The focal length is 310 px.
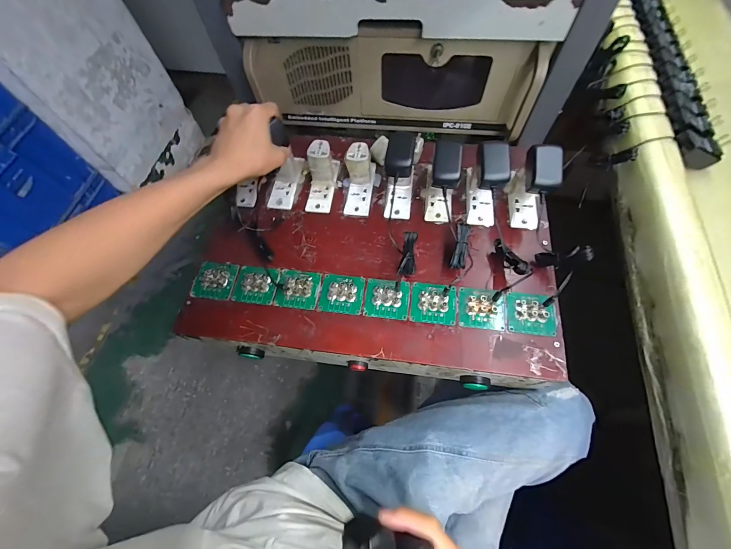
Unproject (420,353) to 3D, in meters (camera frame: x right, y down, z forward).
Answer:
(0.078, 0.112, 0.443)

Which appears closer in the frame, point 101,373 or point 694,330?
point 694,330

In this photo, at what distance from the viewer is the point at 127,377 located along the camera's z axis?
1.144 meters

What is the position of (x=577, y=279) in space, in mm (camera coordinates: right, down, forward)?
(418, 11, 620)

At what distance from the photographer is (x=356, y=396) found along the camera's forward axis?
108.8 cm

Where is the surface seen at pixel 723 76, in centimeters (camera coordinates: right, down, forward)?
(73.1, -40.4, 64.2)

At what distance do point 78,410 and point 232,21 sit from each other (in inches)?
20.70

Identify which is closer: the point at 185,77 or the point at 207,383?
the point at 207,383

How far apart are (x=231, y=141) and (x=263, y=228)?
156mm

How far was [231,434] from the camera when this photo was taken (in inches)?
41.87

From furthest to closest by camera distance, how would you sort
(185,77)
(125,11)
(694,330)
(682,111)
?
(185,77) > (125,11) > (682,111) > (694,330)

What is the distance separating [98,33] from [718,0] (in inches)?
69.39

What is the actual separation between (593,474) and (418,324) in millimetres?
410

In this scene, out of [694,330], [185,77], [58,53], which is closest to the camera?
[694,330]

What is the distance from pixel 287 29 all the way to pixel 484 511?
770mm

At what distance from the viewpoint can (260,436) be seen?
42.50 inches

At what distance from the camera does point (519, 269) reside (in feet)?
1.449

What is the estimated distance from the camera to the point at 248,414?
41.76 inches

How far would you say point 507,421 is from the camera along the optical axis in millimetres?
461

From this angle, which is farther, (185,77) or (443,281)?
(185,77)

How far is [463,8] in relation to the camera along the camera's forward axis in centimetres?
41.9

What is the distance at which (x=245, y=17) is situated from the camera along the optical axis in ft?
1.498

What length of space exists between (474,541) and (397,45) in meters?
0.734
